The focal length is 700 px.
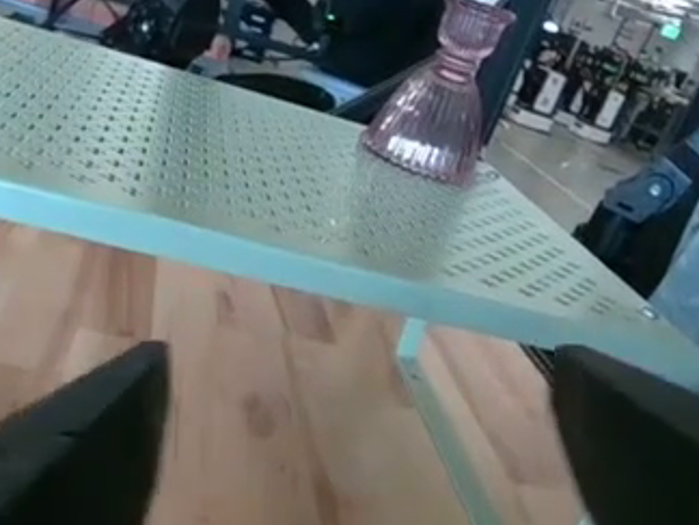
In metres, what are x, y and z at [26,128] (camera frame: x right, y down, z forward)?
(-0.111, -0.046, 0.233)

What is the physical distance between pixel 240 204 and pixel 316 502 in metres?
0.19

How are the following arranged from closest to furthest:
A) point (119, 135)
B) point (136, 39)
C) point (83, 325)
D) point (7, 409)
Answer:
point (119, 135) → point (7, 409) → point (83, 325) → point (136, 39)

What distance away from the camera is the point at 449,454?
0.43 meters

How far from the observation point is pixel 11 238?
18.95 inches

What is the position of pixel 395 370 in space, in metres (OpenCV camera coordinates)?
(0.033, 0.079, 0.514)

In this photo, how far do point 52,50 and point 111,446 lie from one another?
320mm

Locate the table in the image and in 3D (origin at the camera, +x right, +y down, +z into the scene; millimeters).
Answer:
(188, 143), at (-65, -48, 279)

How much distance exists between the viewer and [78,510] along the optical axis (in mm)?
72

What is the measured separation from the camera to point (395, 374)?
50.7 centimetres

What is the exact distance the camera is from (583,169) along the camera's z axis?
12.822 feet

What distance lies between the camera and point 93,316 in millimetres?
431

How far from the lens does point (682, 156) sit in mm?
874

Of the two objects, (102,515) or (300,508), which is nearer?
(102,515)

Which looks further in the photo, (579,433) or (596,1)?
(596,1)

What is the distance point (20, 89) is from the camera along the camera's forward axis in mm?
274

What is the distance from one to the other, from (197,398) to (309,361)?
10.2 cm

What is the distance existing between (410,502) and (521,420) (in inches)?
6.19
